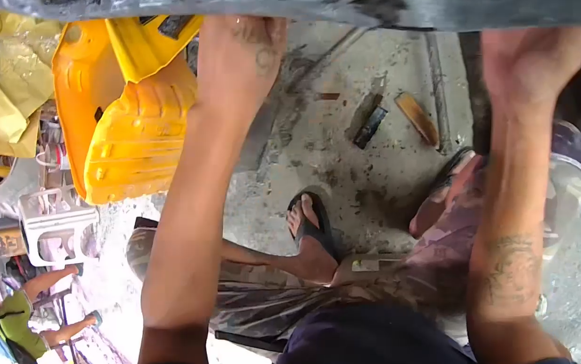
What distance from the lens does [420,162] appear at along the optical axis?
0.684 metres

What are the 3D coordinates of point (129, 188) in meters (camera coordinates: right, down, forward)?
(-0.294, 0.021, 0.470)

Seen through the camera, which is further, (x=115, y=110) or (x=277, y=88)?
(x=277, y=88)

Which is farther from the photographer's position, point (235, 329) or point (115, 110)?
point (235, 329)

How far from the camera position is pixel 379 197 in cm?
72.7

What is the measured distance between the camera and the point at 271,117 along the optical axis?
0.816 m

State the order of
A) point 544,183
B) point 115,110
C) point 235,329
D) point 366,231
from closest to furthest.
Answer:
1. point 544,183
2. point 115,110
3. point 235,329
4. point 366,231

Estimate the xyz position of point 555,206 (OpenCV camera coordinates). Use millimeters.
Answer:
(249, 35, 191)

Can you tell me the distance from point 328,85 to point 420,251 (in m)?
0.527

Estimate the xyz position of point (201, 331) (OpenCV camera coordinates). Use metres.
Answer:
(-0.101, 0.164, 0.277)

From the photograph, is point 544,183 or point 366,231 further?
point 366,231

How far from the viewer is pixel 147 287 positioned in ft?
0.827

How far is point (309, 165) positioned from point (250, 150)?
19.0 centimetres

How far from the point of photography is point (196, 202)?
0.239 metres

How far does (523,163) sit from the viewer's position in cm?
16.7

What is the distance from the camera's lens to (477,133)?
0.728 feet

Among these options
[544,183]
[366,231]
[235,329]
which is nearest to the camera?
[544,183]

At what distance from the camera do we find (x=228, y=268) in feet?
1.657

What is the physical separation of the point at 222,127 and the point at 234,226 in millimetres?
738

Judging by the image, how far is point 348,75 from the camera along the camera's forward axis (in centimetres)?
71.9

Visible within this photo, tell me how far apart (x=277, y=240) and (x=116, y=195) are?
0.513 metres

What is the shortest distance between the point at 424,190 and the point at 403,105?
22.7 centimetres

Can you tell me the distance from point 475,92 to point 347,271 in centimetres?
55.4
